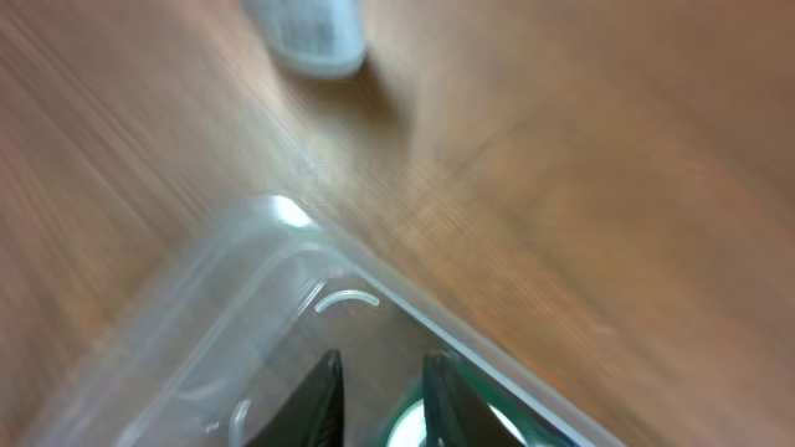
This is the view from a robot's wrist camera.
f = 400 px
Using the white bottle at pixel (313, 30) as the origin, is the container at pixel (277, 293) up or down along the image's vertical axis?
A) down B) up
A) down
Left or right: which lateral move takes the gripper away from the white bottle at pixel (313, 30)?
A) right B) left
A) right
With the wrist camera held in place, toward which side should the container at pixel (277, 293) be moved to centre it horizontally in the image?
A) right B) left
A) right
